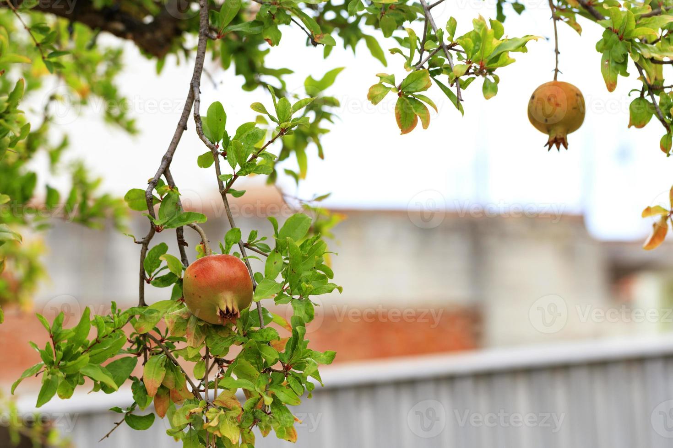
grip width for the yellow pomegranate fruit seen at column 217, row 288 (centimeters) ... 7.6
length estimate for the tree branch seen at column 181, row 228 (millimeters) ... 114
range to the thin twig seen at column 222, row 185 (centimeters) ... 95.7
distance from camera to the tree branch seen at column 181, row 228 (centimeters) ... 100.4
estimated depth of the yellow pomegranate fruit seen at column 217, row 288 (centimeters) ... 92.7
